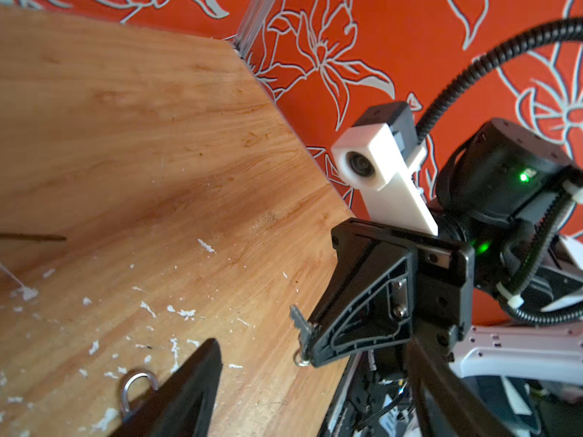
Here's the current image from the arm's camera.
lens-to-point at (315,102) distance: 66.9cm
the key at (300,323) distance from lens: 13.5cm
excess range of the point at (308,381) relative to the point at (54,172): 6.5cm
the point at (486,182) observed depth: 17.1cm
